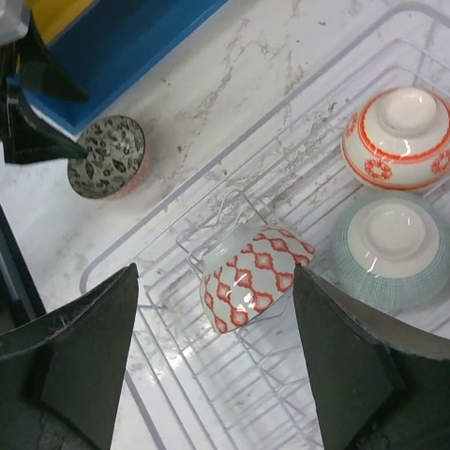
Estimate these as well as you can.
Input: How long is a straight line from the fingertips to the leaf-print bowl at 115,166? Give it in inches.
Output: 16.0
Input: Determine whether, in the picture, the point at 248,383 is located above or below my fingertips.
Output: below
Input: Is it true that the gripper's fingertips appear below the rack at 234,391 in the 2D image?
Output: no
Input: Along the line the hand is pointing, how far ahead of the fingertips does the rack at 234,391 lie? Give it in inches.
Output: 1.4
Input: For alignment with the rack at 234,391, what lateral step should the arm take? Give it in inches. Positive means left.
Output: -0.7
